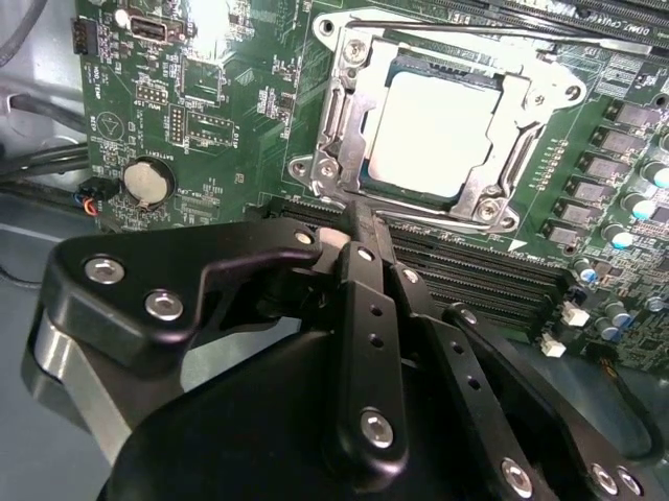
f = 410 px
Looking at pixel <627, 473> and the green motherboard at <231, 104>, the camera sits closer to pixel <627, 473>.
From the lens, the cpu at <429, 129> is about 160 millimetres away.
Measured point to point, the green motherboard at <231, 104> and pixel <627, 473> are 171 millimetres apart.
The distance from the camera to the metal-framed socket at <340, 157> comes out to 171 millimetres.
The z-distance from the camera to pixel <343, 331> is 82 millimetres.
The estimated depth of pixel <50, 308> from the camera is 67 millimetres.
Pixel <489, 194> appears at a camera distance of 174 millimetres.
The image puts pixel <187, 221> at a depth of 203 millimetres.
